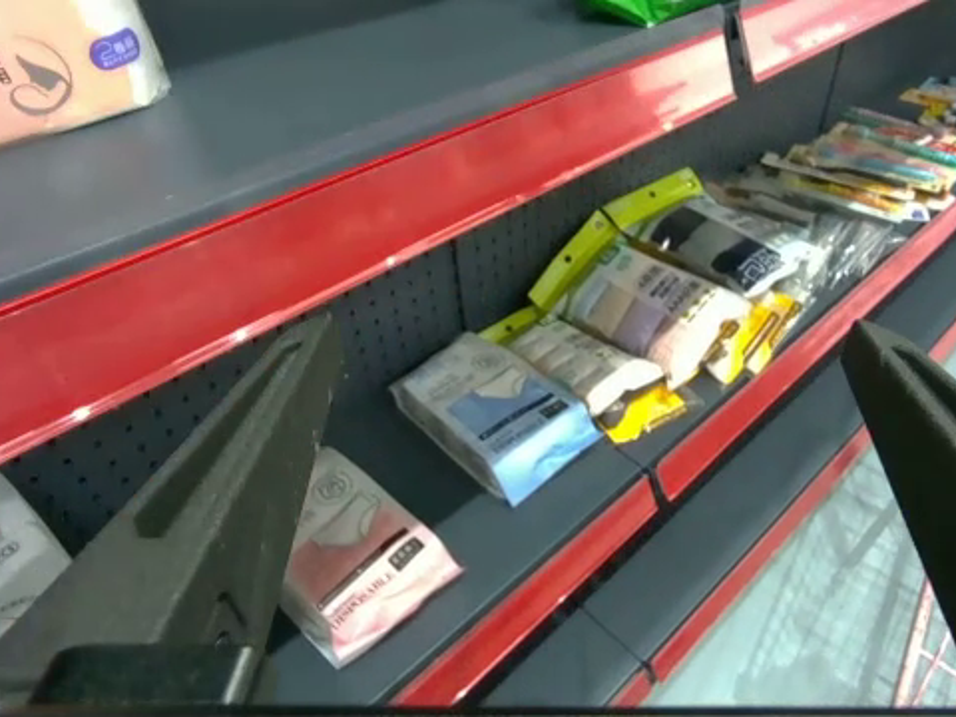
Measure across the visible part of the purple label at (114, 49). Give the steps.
Actual span: about 1.9 cm
Edges: (91, 59), (138, 41)
Apparent span = sqrt((138 - 91)^2 + (59 - 41)^2) = 50 px
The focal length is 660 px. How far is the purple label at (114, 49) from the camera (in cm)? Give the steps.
Distance from the camera = focal length * actual span / apparent span = 660 * 1.9 / 50 = 25.1 cm
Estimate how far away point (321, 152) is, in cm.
23.6
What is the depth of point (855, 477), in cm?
121.2
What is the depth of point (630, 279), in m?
0.76
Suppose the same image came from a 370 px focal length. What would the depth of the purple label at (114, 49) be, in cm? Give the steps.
Distance from the camera = focal length * actual span / apparent span = 370 * 1.9 / 50 = 14.1 cm
